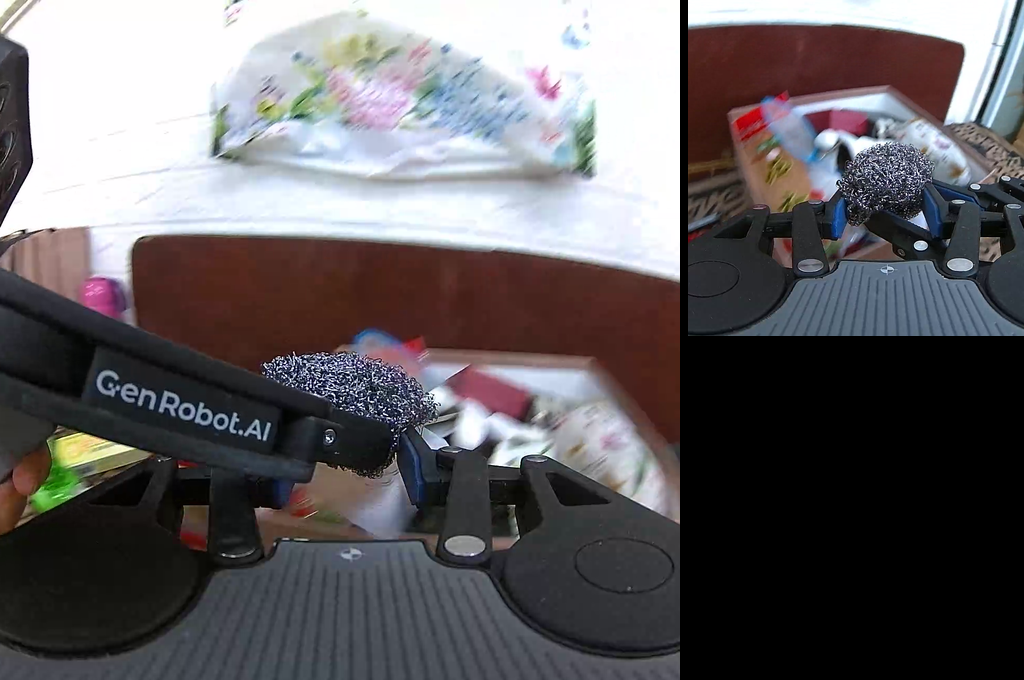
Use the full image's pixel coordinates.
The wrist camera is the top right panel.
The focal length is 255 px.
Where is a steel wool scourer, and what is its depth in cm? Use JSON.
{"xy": [886, 177], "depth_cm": 13.5}
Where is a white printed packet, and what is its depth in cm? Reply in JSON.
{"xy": [938, 147], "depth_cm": 32.9}
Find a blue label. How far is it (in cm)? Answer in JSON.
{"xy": [792, 127], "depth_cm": 31.0}
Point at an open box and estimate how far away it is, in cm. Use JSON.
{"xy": [892, 96], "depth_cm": 48.0}
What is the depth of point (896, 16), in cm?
47.6
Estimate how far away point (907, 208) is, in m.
0.132
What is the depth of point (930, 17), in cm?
53.2
